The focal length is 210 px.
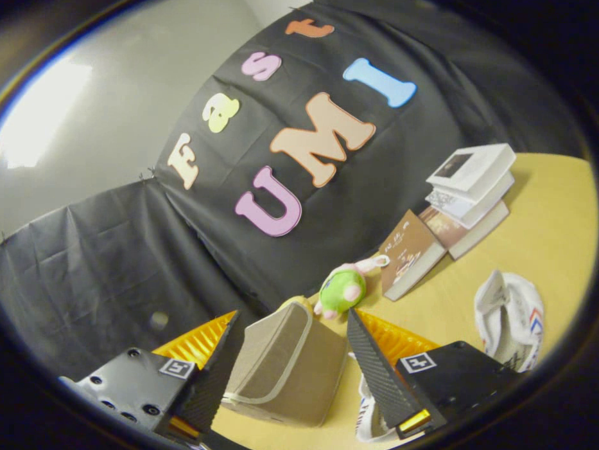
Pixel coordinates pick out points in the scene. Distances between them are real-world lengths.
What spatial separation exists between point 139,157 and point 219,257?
1.117 m

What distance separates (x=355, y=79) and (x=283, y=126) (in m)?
0.420

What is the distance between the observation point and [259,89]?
827 millimetres

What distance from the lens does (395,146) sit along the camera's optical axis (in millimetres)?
721

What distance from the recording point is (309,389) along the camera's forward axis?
0.736 feet

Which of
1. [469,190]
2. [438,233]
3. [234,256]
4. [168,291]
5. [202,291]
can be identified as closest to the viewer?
[469,190]

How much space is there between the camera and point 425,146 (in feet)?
2.205

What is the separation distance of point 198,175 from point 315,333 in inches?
45.87

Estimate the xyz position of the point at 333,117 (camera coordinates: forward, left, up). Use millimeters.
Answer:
(768, -143, 517)

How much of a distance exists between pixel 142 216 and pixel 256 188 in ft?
2.621

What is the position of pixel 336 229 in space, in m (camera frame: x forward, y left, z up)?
(0.940, -0.168, -0.021)

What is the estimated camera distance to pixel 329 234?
3.159ft

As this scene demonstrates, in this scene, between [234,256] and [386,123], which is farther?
[234,256]

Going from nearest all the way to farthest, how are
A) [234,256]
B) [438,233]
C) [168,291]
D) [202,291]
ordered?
[438,233] < [168,291] < [202,291] < [234,256]

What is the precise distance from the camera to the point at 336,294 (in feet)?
1.639

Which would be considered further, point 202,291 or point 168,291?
point 202,291

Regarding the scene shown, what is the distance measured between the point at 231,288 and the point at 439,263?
1044 millimetres

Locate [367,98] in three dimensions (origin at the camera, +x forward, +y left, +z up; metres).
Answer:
(0.683, -0.279, 0.595)

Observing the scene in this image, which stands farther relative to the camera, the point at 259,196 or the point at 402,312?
the point at 259,196

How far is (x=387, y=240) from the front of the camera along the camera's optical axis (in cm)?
65.0

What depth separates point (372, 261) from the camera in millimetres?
538

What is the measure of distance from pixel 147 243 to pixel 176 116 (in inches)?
39.47

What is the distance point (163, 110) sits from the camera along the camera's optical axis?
40.48 inches
